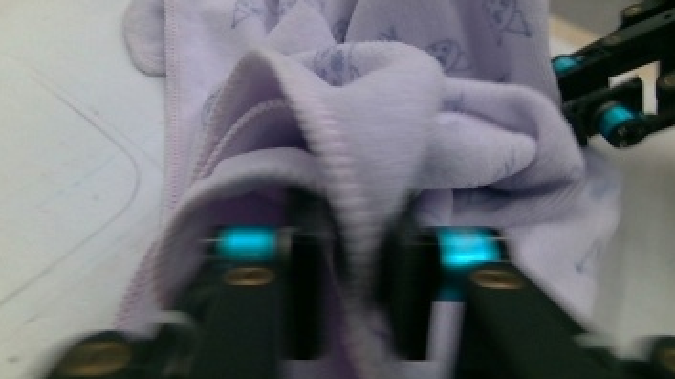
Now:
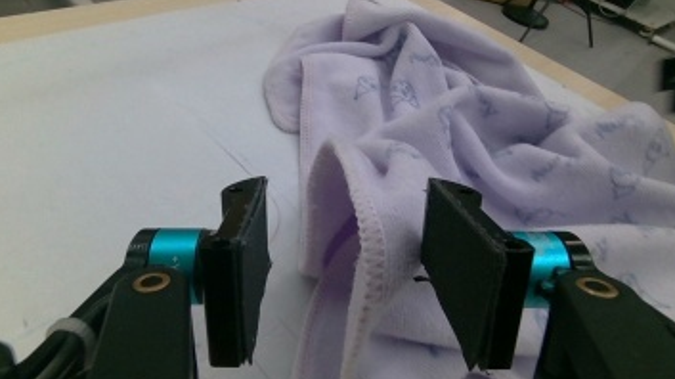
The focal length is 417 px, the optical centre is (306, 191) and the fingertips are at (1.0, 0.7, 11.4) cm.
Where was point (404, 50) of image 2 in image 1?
out of view
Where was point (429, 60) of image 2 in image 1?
out of view
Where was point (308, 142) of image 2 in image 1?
[176, 83]
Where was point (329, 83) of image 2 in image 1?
[201, 11]
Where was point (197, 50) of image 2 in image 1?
out of view
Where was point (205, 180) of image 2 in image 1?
[39, 144]
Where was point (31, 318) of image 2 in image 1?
out of view
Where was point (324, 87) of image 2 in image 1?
[194, 16]
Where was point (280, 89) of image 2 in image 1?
[141, 24]
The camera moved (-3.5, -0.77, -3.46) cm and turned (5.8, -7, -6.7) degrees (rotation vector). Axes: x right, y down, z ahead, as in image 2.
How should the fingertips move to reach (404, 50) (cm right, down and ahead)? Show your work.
Match in image 1: out of view, so can't triangulate
Depth by eye: about 30.2 cm
Right of the camera = (x - centre x) * depth / focal length = (404 - 306) * 30.2 / 417 = 7.1 cm
Down from the camera = (y - centre y) * depth / focal length = (50 - 191) * 30.2 / 417 = -10.2 cm
Offset = (right, down, depth) - fingertips = (7.1, -10.2, 30.2) - (1.0, 0.7, 11.4) = (6.1, -10.9, 18.8) cm
Between the fingers? no
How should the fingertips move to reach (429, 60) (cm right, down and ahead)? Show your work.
Match in image 1: out of view, so can't triangulate
Depth by eye: about 29.2 cm
Right of the camera = (x - centre x) * depth / focal length = (429 - 306) * 29.2 / 417 = 8.6 cm
Down from the camera = (y - centre y) * depth / focal length = (60 - 191) * 29.2 / 417 = -9.2 cm
Offset = (right, down, depth) - fingertips = (8.6, -9.2, 29.2) - (1.0, 0.7, 11.4) = (7.6, -9.9, 17.8) cm
Between the fingers? no
